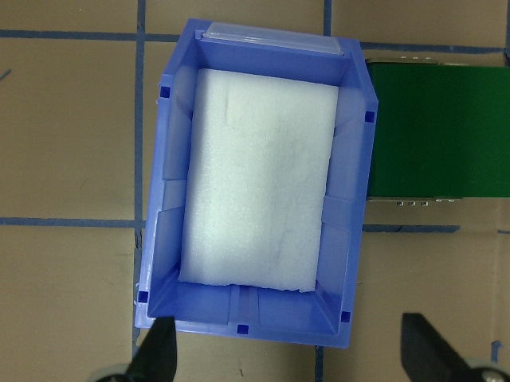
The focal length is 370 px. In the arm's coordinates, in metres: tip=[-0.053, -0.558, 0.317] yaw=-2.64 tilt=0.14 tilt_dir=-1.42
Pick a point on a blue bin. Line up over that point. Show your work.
Blue bin: at (315, 317)
Where the gripper would land: (258, 245)
Error right in the image ≈ 0.056 m
Error up in the image ≈ -0.070 m
Image right, in the arm's axes = (cos(yaw), sin(yaw)) = (cos(-2.64), sin(-2.64)) = (-0.877, -0.481)
Image up, in the arm's axes = (-sin(yaw), cos(yaw)) = (0.481, -0.877)
Move = error right · image right + error up · image up = 0.056 · (-0.877, -0.481) + (-0.070) · (0.481, -0.877) = (-0.083, 0.034) m
Target = tip + move = (-0.053, -0.558) + (-0.083, 0.034) = (-0.136, -0.524) m
Length of the move = √((-0.083)² + 0.034²) = 0.090 m
Lined up to begin with (within 0.02 m)? 0.090 ≥ 0.02, so no
